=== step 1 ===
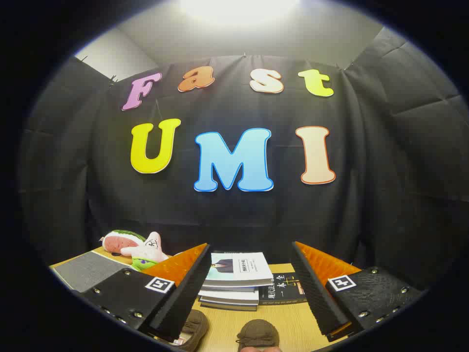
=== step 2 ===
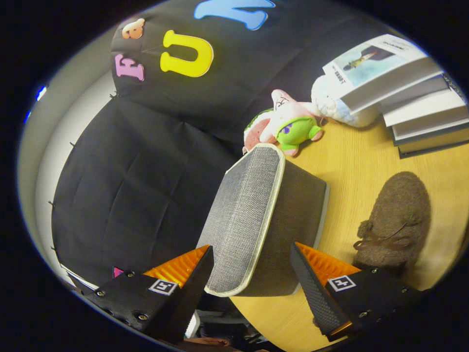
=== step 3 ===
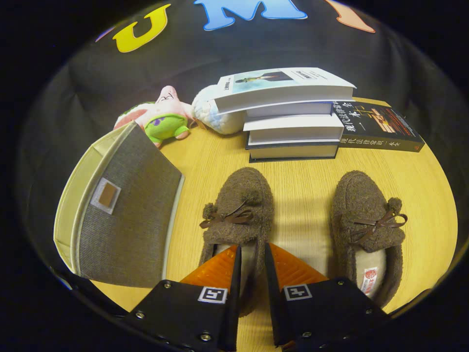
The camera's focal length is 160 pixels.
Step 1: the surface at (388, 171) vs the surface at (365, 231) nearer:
The surface at (388, 171)
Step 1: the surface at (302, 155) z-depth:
675 mm
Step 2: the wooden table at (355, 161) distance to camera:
239 mm
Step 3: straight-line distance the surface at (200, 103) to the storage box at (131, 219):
329 mm
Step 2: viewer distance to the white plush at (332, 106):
246 mm
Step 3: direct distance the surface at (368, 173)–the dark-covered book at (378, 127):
140 mm
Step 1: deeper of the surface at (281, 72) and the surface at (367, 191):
The surface at (281, 72)
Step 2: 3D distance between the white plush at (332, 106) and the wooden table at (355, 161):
137 mm
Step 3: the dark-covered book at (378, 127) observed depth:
232 mm
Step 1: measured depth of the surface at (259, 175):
683 mm
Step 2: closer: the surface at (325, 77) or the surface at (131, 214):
The surface at (325, 77)
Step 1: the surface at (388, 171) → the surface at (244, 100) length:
813 mm
